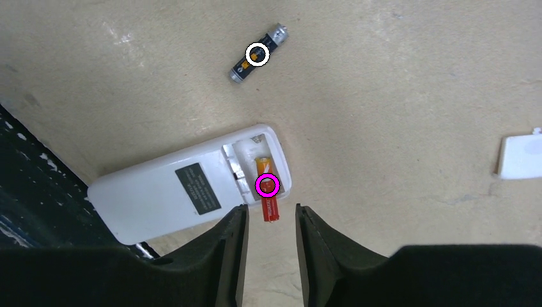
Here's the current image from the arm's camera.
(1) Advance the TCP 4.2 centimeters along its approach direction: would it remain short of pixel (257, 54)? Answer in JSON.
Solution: {"estimate": true}
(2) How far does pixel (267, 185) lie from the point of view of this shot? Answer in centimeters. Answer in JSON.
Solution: {"estimate_cm": 18.3}
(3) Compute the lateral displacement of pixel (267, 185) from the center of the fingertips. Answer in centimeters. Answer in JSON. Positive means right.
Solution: {"right_cm": -0.4}
